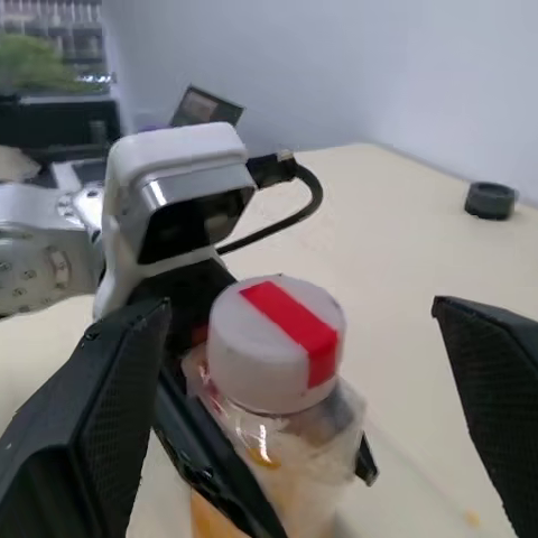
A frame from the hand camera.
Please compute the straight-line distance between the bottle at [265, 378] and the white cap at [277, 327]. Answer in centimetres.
1.4 centimetres
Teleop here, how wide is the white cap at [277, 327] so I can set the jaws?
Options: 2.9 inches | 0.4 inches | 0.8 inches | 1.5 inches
1.5 inches
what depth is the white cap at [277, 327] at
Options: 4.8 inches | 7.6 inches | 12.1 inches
4.8 inches
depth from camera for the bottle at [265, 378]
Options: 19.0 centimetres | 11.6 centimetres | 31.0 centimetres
11.6 centimetres
